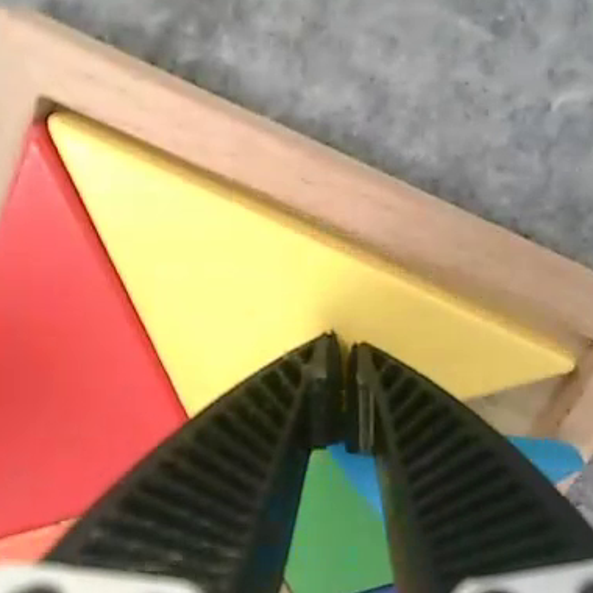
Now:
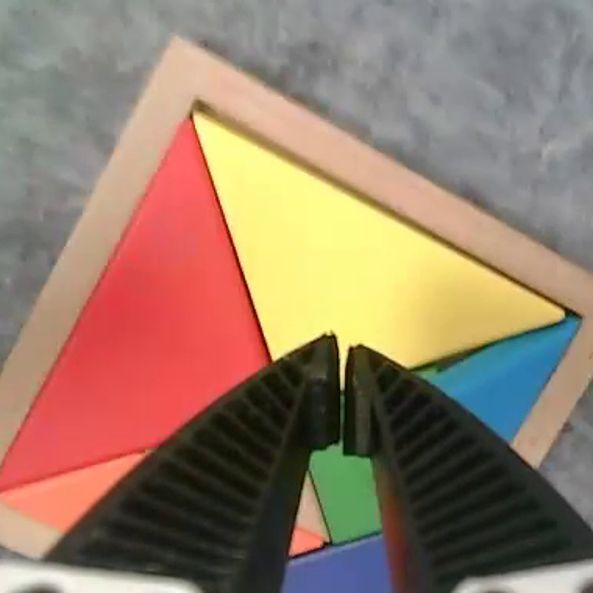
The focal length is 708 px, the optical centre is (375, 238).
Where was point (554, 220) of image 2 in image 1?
[576, 194]
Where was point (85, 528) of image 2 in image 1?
on the gripper
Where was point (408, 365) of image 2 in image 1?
hidden
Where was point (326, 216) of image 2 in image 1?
[253, 231]
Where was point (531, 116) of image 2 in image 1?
[533, 51]
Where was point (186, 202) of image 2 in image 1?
[61, 234]
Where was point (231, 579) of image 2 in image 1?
on the gripper
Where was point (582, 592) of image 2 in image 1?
on the gripper
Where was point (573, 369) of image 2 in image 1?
out of view
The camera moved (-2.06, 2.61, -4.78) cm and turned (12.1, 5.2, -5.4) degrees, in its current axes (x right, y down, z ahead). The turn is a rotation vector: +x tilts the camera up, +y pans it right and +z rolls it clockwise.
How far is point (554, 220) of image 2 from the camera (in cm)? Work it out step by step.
Match in image 1: (576, 194)
Lens distortion: small
Corrected for the turn = (576, 194) rotated by (-12.1, -5.2, 5.4) degrees = (506, 360)
Disparity in y = 360 − 220 = 140 px
Pixels from centre = 360 − 238 = 122 px
Depth = (focal length × move down − pixels from centre × move ahead) ÷ disparity = (708 × 2.61 − 122 × (-4.78)) ÷ 140 = (1847.88 − (-583.16)) ÷ 140 = 2431.04 ÷ 140 = 17.4 cm
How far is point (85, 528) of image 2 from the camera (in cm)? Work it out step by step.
Match in image 1: it moves with the camera, so can't triangulate
Depth by eye ≈ 8.4 cm
